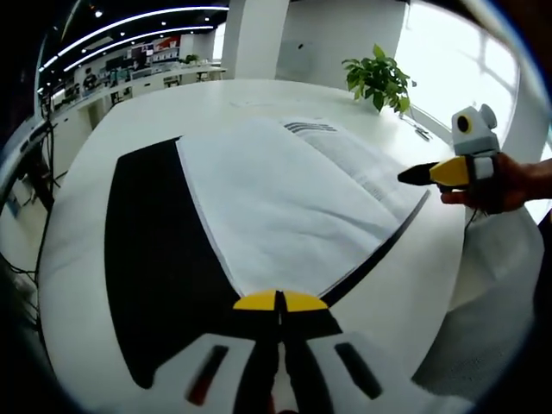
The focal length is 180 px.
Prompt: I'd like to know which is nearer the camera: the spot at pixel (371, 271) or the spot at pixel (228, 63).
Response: The spot at pixel (371, 271).

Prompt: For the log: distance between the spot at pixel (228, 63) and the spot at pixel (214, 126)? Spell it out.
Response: Two hundred eighty-three centimetres.

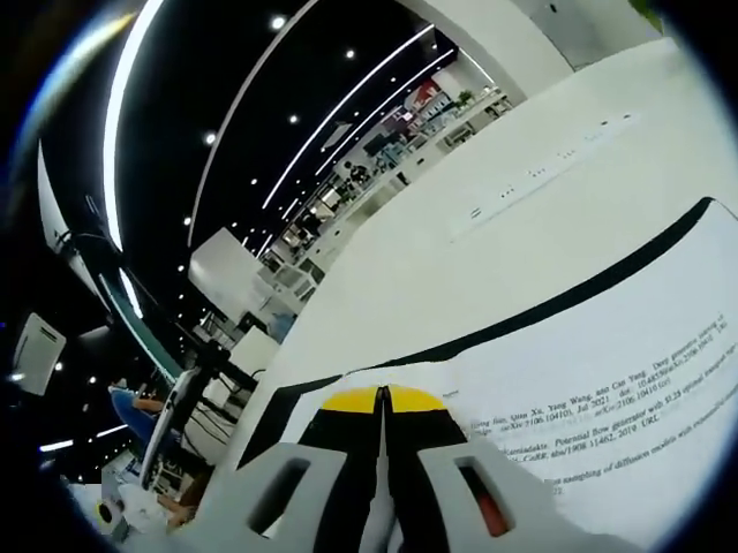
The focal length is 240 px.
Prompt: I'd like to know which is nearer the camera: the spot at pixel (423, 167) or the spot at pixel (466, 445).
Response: The spot at pixel (466, 445).

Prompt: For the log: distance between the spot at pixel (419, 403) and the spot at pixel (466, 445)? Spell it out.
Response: Three centimetres.

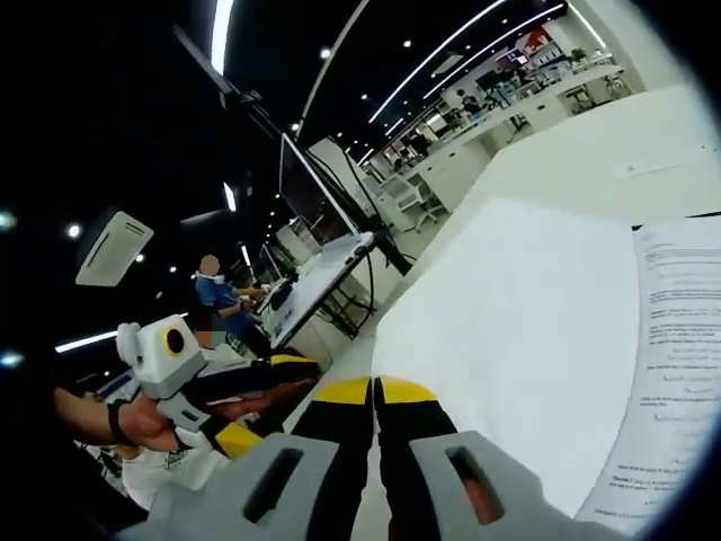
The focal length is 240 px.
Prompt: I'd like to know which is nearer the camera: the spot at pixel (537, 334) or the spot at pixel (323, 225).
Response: The spot at pixel (537, 334).

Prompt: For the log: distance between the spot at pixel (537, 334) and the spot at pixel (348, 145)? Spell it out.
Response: Five hundred forty-seven centimetres.

